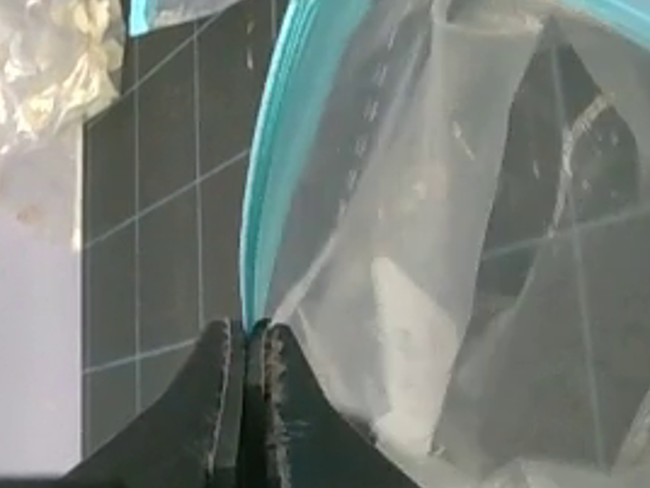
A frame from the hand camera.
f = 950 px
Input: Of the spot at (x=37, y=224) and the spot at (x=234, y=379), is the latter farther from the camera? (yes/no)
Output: No.
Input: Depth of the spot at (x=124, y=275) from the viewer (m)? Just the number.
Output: 0.732
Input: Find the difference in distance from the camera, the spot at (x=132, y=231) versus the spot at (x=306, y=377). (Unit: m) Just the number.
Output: 0.613
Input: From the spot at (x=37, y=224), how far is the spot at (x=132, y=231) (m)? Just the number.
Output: 0.147
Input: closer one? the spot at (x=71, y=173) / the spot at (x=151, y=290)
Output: spot at (x=151, y=290)
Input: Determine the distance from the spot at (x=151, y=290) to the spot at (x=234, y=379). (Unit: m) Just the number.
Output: 0.588
